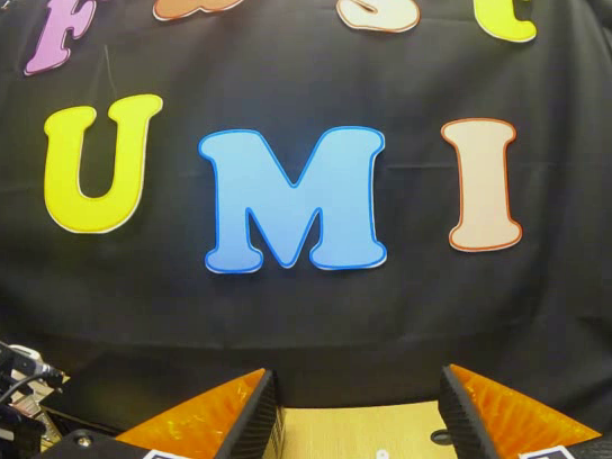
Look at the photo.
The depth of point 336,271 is 24.4 in.
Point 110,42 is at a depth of 24.1 in.
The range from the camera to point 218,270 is 24.7 in.
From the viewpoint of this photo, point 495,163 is 23.2 in away.
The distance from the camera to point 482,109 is 23.1 in.
